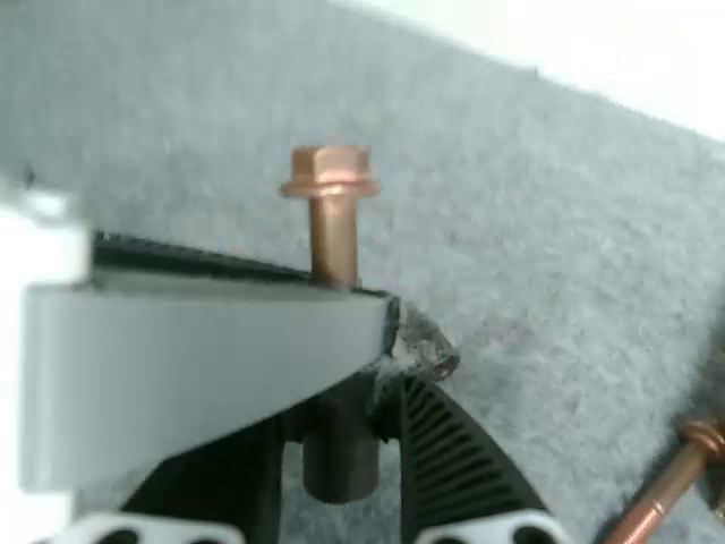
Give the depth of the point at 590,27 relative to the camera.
15.8 inches
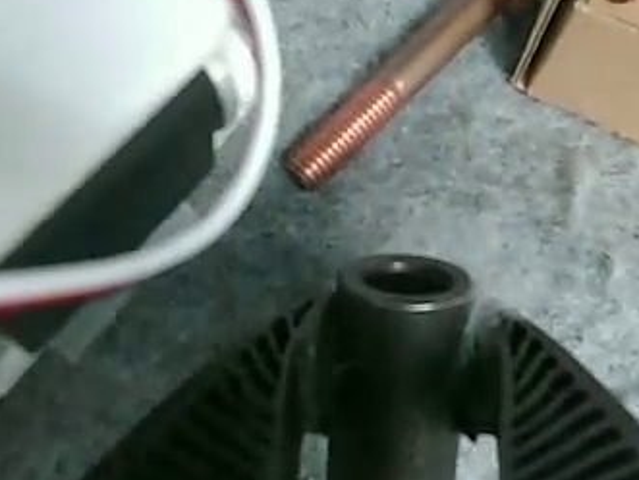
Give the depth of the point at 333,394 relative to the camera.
4.7 inches
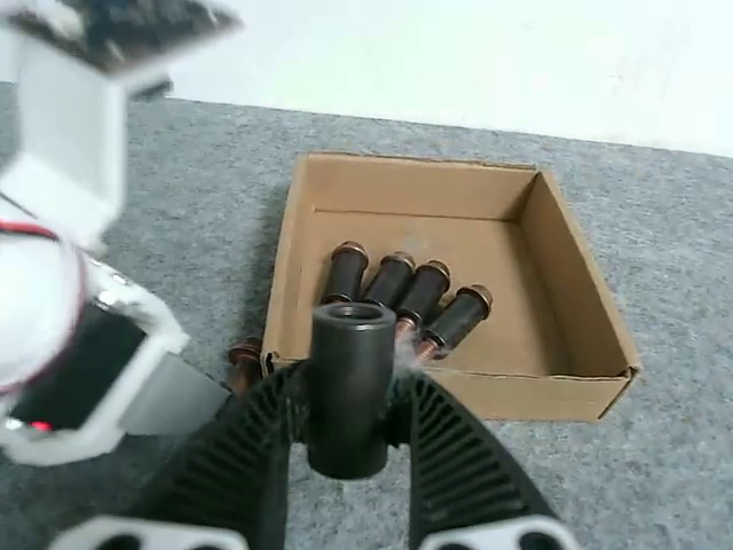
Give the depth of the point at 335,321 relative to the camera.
4.0 inches
